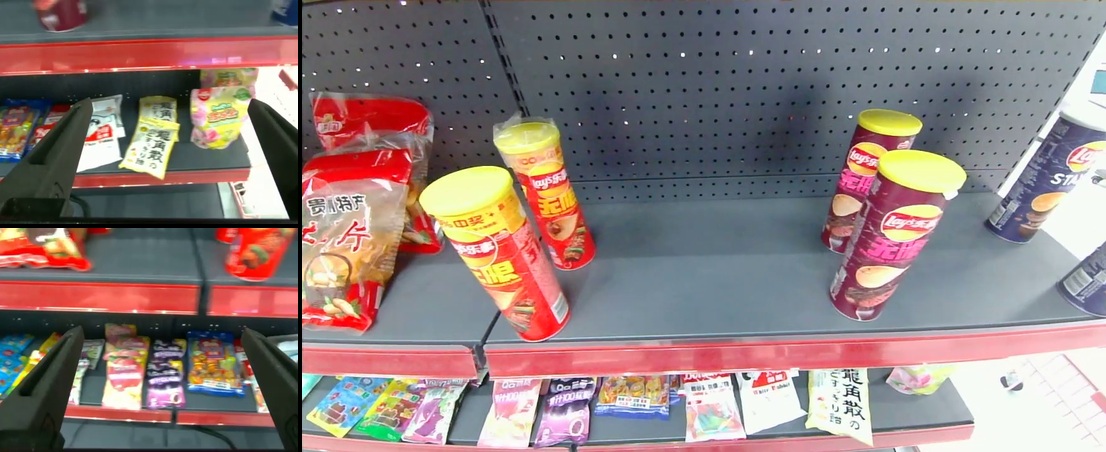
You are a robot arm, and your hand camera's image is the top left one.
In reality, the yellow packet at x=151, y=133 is 4.8 inches wide.
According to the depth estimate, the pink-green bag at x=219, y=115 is 21.2 inches from the camera.
